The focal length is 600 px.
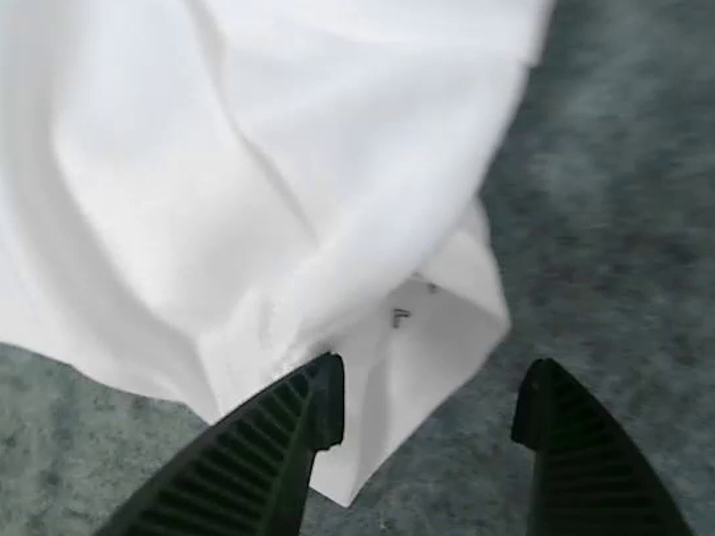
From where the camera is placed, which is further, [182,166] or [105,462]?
[105,462]

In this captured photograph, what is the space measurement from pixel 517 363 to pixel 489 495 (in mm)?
41

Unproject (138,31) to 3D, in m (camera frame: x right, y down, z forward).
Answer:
(-0.041, -0.044, 0.116)

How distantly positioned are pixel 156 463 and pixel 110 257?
0.190 ft

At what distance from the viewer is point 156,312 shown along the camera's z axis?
0.440 feet

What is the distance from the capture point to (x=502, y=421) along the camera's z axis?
15.0 cm

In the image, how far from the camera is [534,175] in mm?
128

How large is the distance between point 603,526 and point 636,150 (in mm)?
80

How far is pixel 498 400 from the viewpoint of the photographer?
148 mm

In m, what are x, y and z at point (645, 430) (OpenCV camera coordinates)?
(0.075, 0.042, 0.151)

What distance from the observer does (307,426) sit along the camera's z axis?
0.11 m

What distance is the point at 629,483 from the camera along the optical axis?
0.09m

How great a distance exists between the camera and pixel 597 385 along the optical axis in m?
0.15

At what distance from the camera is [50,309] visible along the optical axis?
13.4 centimetres

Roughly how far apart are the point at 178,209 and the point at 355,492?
0.09m

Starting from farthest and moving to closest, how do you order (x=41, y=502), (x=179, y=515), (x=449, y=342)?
(x=41, y=502) > (x=449, y=342) > (x=179, y=515)

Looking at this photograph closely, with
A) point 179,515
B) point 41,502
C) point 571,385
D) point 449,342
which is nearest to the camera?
point 179,515

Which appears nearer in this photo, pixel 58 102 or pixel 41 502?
pixel 58 102

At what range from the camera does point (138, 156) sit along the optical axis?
0.12 m

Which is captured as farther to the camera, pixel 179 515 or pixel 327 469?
pixel 327 469

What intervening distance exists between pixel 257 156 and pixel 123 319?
48 mm

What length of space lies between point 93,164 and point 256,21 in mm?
44

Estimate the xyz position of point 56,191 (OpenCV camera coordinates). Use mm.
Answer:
(-61, -16, 126)
